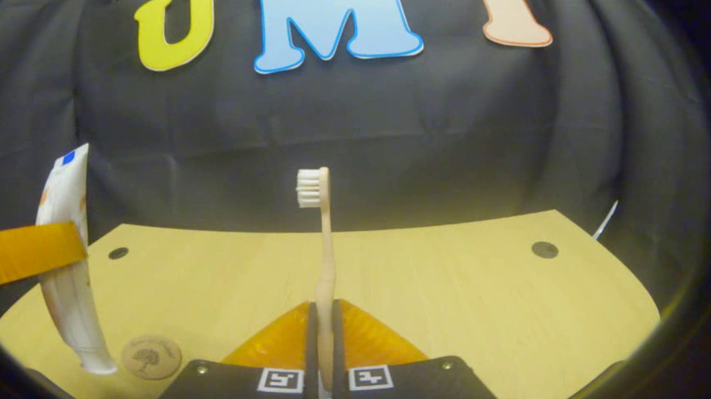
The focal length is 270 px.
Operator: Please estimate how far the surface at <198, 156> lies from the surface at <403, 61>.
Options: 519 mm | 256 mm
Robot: 519 mm
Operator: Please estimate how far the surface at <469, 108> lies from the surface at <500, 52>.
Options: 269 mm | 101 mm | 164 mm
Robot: 164 mm
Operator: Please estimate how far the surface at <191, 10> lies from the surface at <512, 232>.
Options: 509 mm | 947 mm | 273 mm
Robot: 947 mm
